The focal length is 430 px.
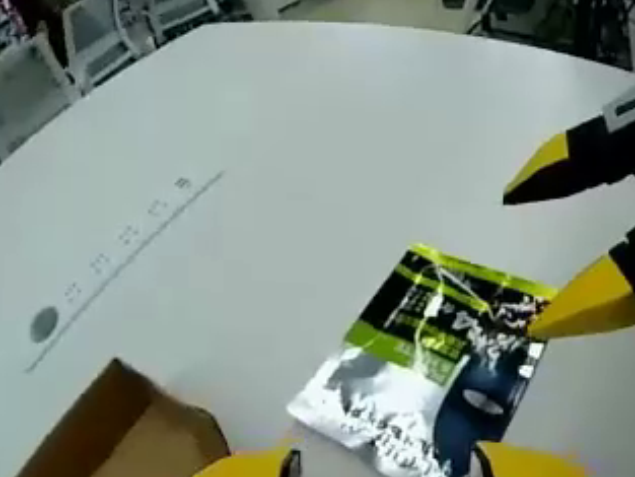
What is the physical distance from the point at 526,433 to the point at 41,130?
96.6 centimetres

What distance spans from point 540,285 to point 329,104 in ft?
1.116

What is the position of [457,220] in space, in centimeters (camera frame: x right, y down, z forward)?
(11.1, -1.5, 32.9)

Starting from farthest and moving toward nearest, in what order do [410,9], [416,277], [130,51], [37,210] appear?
[410,9]
[130,51]
[37,210]
[416,277]

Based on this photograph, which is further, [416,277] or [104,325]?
[104,325]

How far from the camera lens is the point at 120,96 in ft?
2.408

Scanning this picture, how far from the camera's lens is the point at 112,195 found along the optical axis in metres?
0.478

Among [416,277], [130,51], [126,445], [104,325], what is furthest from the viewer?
[130,51]

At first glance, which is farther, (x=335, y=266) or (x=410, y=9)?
(x=410, y=9)

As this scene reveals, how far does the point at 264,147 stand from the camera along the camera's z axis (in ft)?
1.537

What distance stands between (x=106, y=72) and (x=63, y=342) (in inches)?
91.51

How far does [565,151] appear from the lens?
0.176 metres

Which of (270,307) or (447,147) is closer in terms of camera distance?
(270,307)

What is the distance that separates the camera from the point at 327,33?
714 millimetres

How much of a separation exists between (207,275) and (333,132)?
210 millimetres

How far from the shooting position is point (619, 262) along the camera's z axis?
0.405 ft

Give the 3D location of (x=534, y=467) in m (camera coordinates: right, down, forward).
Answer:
(0.050, 0.055, 0.081)

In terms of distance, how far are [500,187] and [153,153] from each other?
418 millimetres

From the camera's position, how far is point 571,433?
195mm

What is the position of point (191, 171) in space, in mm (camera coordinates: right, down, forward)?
(-144, -76, 468)

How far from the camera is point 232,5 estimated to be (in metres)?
3.315

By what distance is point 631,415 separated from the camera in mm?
189

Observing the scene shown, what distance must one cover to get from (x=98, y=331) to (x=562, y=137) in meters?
0.368
